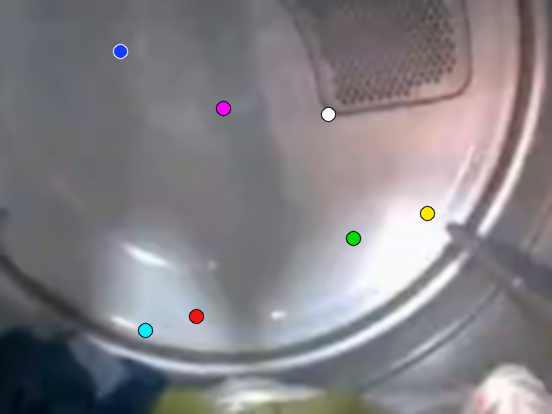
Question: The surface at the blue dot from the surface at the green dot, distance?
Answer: My estimate is 32.0 centimetres.

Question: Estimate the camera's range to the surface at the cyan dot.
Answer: It's roughly 78.4 centimetres from the lens.

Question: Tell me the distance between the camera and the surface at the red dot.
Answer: Roughly 79.4 centimetres from the viewpoint.

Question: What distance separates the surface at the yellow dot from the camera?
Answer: 77.4 centimetres or so.

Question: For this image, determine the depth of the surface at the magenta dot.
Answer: I'd estimate 75.6 centimetres.

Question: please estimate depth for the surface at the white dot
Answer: Depth: 75.5 centimetres.

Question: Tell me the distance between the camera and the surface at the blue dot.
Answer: 73.4 centimetres or so.

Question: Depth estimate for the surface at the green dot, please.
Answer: Depth: 78.4 centimetres.

